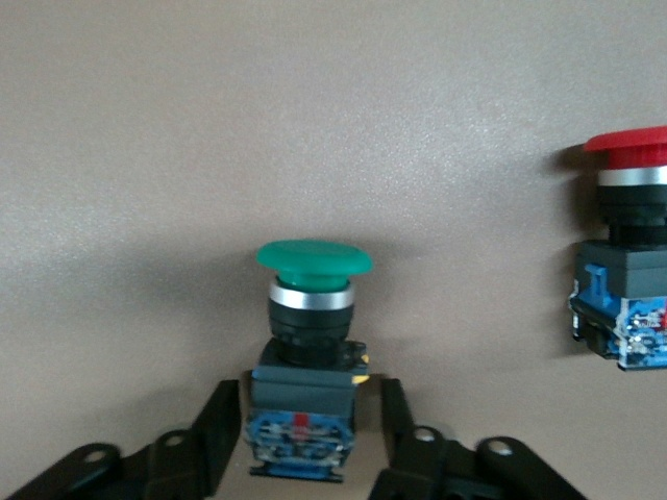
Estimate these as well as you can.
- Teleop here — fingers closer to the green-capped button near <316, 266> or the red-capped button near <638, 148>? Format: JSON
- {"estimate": "green-capped button"}
